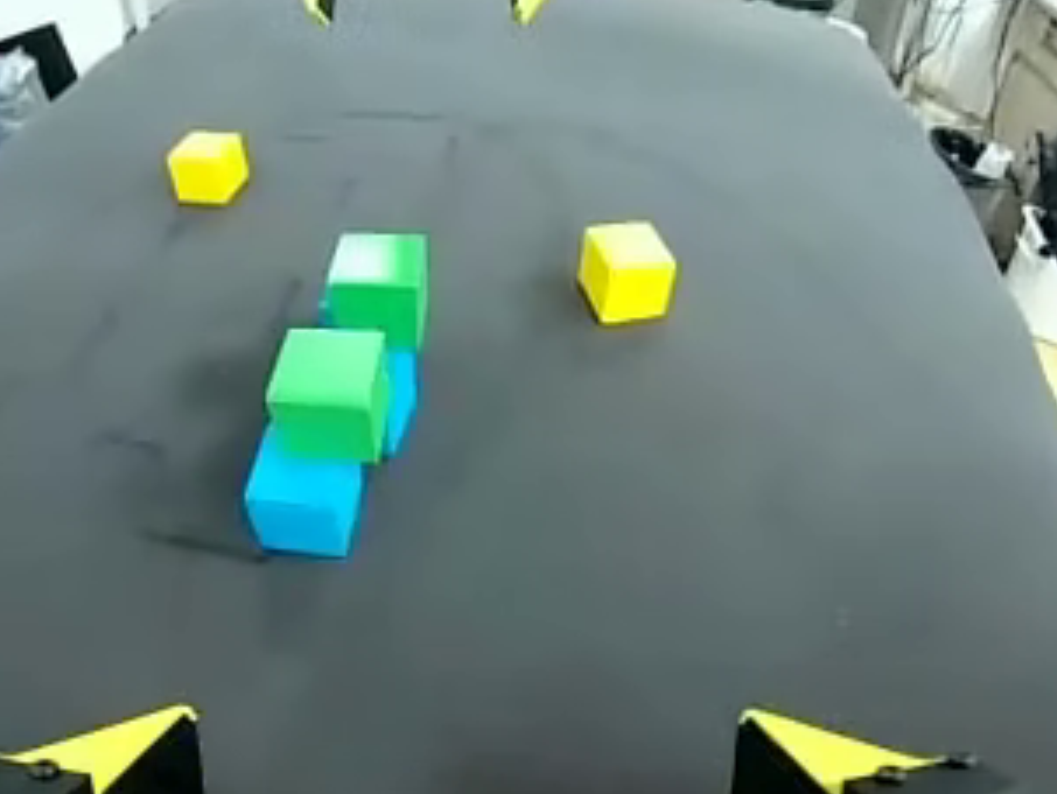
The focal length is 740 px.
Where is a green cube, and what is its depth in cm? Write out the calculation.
Location: (334, 383)
Edge pixels: (329, 330), (329, 459)
Size in the image = 459 - 330 = 129 px
Actual size ≈ 3.9 cm
Depth = focal length · actual size / size in the image = 740 · 3.9 / 129 = 22.4 cm
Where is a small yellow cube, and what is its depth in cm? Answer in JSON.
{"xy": [208, 166], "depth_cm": 34.6}
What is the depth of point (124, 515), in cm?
24.8
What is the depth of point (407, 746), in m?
0.20
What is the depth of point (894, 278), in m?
0.34
